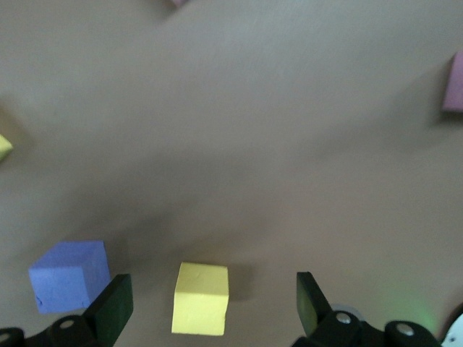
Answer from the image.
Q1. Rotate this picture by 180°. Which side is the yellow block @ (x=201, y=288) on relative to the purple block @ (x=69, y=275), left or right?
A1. left

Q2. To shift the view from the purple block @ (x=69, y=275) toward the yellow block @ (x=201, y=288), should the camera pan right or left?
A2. right

